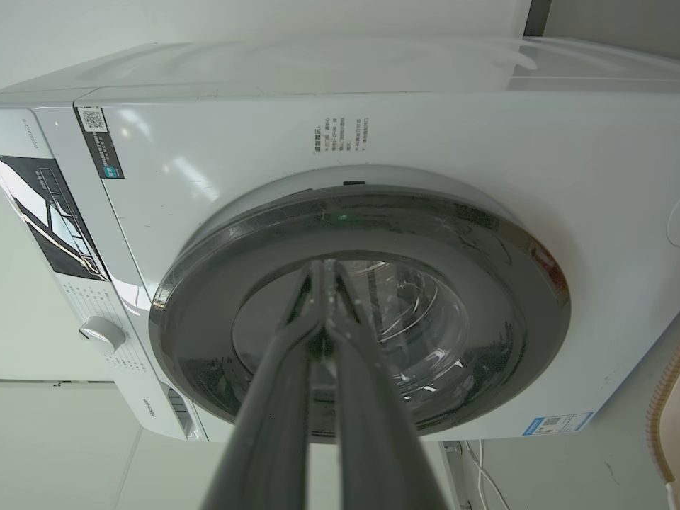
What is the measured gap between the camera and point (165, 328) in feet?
1.220

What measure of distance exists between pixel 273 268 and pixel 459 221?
17.5 cm

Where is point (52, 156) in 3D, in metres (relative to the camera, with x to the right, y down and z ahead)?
(-0.296, -0.102, 0.333)

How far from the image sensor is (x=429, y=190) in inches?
12.32

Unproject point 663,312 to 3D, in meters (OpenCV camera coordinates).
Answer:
(0.441, 0.079, 0.486)

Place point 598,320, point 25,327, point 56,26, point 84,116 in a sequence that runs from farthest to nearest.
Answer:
point 25,327
point 56,26
point 598,320
point 84,116

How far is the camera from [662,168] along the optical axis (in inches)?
14.03

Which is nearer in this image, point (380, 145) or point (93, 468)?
point (380, 145)

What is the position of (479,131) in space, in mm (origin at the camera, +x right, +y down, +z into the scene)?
(125, -111, 318)

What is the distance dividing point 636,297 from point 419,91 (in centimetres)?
40.6

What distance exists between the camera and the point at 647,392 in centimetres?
54.9

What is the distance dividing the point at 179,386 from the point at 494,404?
434 mm

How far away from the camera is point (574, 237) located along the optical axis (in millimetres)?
395

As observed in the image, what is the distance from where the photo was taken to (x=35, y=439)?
1.316 meters

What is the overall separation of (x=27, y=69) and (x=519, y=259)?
3.572 ft

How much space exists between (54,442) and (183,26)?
5.310 ft

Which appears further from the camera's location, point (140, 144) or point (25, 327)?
point (25, 327)

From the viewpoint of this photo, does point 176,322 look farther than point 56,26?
No

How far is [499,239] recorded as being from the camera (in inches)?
12.69

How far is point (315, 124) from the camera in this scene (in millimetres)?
302

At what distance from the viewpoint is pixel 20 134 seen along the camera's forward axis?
32.2 centimetres

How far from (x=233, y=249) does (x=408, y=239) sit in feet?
0.520

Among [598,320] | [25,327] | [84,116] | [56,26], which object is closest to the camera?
[84,116]
